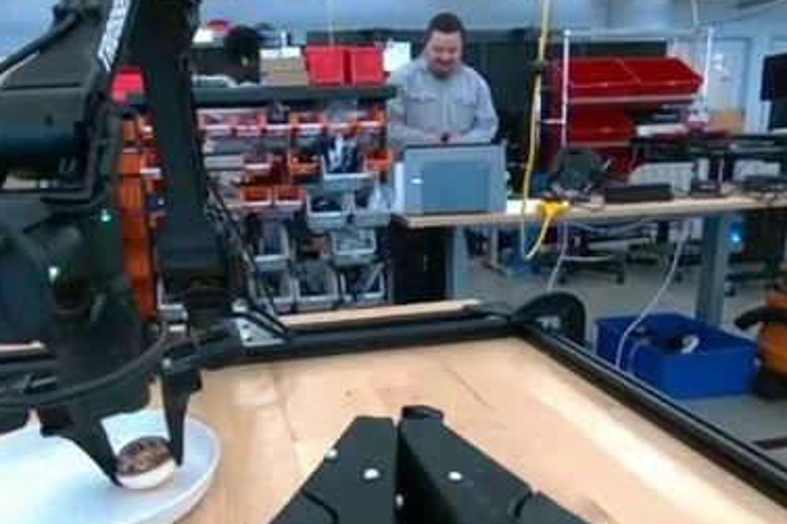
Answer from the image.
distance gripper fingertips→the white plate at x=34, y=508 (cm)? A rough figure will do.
43
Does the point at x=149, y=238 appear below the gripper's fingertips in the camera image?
no
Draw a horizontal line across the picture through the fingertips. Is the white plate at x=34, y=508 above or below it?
below
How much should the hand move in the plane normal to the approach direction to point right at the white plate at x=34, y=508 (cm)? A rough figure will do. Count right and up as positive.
(-21, -23)
